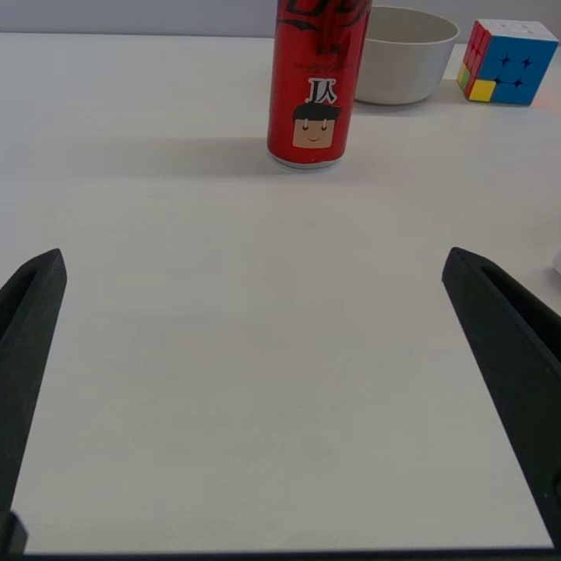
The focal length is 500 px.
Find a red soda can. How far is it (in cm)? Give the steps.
Position in the image: (321, 26)
Opposite edges: (272, 78), (355, 86)
Size in pixels = √((355 − 272)² + (86 − 78)²) = 83 px
True size ≈ 5.4 cm
Distance = focal length × true size ÷ size in pixels = 500 × 5.4 ÷ 83 = 32.5 cm
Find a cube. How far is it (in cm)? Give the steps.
Position in the image: (512, 47)
Opposite edges: (466, 49), (544, 73)
Size in pixels = √((544 − 466)² + (73 − 49)²) = 82 px
True size ≈ 6.8 cm
Distance = focal length × true size ÷ size in pixels = 500 × 6.8 ÷ 82 = 41.5 cm
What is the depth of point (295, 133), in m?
0.340
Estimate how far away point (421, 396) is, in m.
0.215
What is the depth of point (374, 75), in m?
0.415
